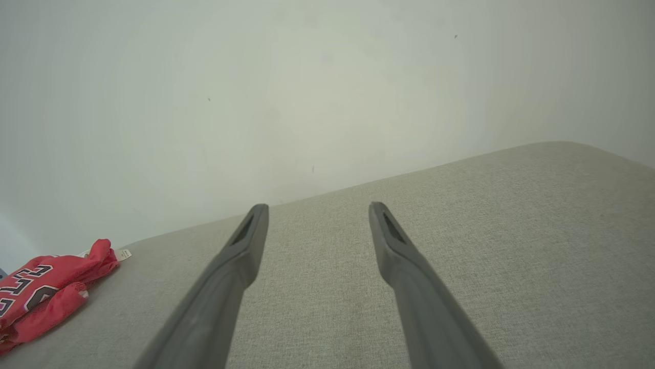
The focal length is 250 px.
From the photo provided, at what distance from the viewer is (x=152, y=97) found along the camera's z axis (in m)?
0.615

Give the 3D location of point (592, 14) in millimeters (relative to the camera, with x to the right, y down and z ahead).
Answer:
(516, -371, 440)

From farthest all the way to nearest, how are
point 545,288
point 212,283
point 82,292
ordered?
point 82,292
point 545,288
point 212,283

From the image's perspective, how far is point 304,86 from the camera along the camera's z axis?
57.2 centimetres

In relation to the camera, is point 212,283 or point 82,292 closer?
point 212,283

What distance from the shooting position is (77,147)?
27.41 inches

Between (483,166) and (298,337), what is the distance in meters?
0.376

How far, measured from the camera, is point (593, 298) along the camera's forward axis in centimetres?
17.6

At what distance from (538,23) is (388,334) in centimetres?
64.9

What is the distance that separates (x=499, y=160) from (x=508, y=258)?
0.790 ft

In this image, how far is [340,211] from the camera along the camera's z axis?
15.74 inches

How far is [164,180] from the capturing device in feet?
2.359

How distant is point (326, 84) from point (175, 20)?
0.365 metres

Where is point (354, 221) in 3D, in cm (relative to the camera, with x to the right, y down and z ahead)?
(3.8, 2.4, 35.9)

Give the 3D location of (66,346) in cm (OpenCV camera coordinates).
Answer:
(-36.1, 19.6, 31.7)

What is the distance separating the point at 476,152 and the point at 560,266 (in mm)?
461

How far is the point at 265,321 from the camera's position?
255 mm

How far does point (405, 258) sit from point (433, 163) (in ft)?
1.984

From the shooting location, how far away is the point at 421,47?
1.682 feet

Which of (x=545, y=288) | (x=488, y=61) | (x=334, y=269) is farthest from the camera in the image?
(x=488, y=61)

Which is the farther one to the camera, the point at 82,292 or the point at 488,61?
the point at 488,61

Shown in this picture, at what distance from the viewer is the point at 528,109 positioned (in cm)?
54.3

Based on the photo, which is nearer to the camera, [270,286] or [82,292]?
[270,286]
